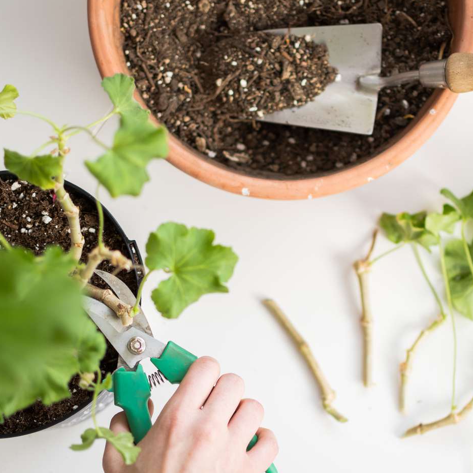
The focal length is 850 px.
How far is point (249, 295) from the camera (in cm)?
71.8
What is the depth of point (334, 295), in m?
0.727
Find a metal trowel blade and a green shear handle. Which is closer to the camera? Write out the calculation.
Metal trowel blade: at (346, 87), depth ≈ 67.7 cm
Green shear handle: at (140, 390), depth ≈ 54.1 cm
Comparison: 54.1 < 67.7
Closer: green shear handle
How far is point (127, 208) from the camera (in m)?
0.706
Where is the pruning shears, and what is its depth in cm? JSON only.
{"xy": [133, 356], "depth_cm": 55.9}
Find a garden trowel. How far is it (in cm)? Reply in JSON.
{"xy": [442, 72], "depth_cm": 60.0}
